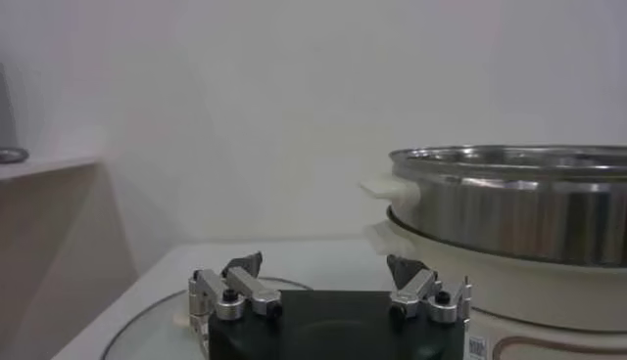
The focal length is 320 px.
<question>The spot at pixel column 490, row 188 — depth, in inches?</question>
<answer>Roughly 10.3 in.</answer>
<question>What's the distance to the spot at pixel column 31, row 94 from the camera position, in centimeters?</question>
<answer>The depth is 67.1 cm.</answer>
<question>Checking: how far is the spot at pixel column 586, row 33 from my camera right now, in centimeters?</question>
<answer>Roughly 66.1 cm.</answer>
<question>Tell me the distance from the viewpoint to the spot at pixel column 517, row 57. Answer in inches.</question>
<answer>It's 26.6 in away.</answer>
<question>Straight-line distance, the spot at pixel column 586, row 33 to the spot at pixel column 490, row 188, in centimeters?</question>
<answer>Close to 65.7 cm.</answer>
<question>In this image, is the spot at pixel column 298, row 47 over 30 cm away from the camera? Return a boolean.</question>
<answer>True</answer>
